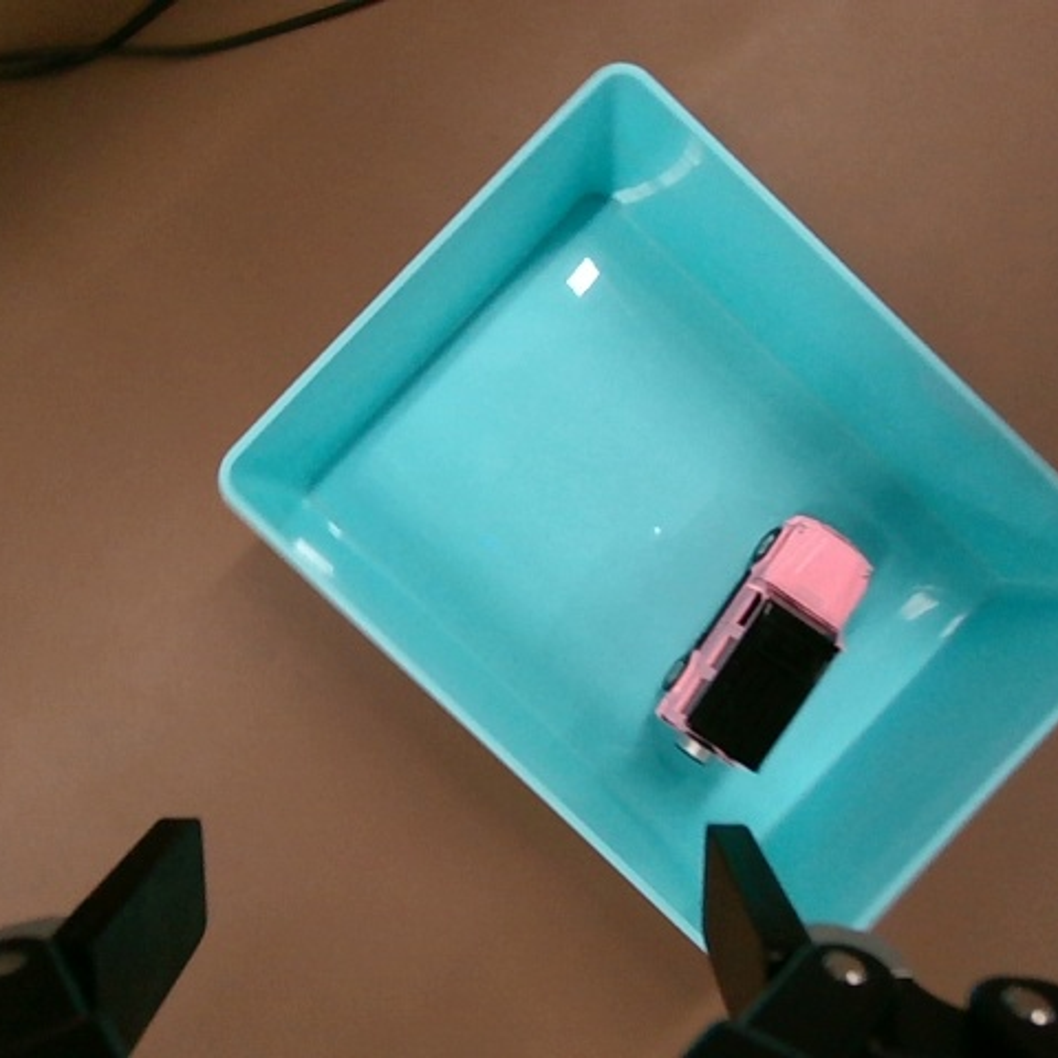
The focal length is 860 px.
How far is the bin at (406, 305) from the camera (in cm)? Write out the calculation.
Real size ≈ 31.6 cm
Edges: (410, 263), (976, 810)
Size in the image = √((976 - 410)² + (810 - 263)²) = 787 px
Distance = focal length × real size / size in the image = 860 × 31.6 / 787 = 34.5 cm
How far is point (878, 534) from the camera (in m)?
0.441
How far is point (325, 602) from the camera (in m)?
0.433
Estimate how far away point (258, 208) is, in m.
0.434
